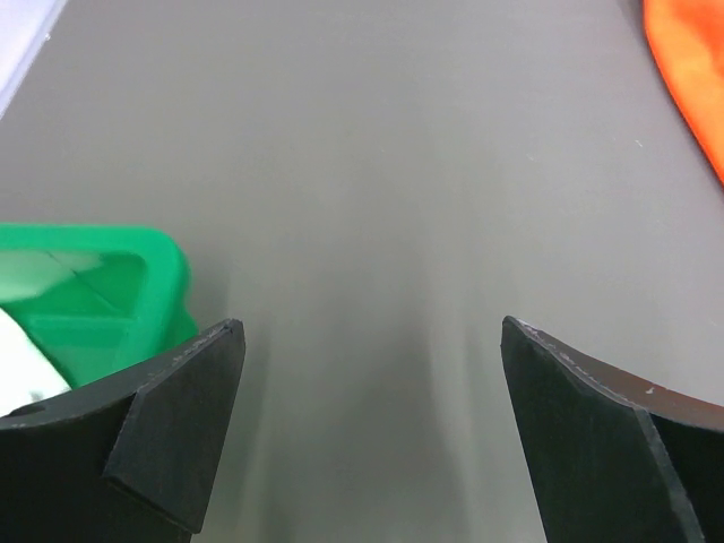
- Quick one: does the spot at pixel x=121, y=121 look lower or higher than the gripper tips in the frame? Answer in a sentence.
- In the frame, the spot at pixel x=121, y=121 appears higher than the gripper tips.
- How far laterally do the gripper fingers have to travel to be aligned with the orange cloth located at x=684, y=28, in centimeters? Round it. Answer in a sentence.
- The lateral move that lines the hand up with the orange cloth located at x=684, y=28 is 20 centimeters right.
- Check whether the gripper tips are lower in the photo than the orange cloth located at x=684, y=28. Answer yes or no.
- Yes.
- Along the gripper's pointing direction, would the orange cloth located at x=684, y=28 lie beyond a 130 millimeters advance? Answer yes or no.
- Yes
